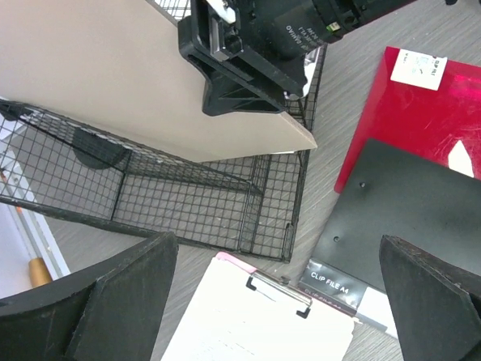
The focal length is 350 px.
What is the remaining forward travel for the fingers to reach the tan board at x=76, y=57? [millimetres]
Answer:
159 millimetres
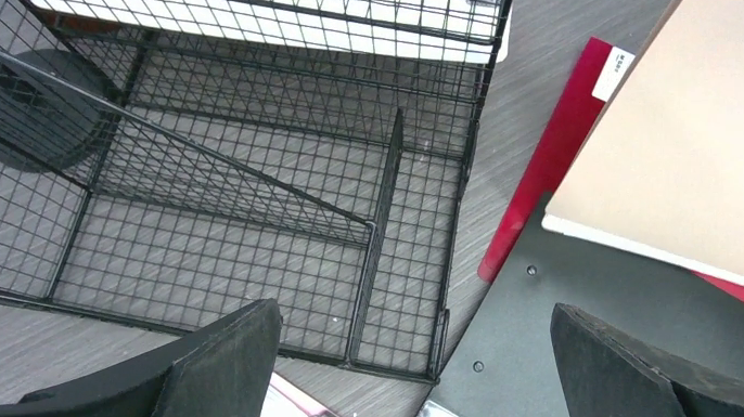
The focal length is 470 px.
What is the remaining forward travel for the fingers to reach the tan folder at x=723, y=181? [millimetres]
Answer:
153 millimetres
